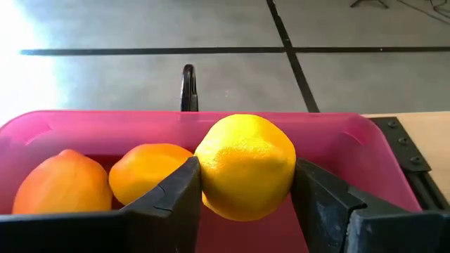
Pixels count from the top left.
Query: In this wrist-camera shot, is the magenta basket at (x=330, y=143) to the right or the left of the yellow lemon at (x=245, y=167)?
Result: Right.
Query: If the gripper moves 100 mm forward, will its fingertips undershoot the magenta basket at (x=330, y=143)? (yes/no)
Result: No.
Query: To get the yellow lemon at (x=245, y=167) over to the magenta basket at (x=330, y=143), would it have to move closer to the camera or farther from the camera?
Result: Farther.
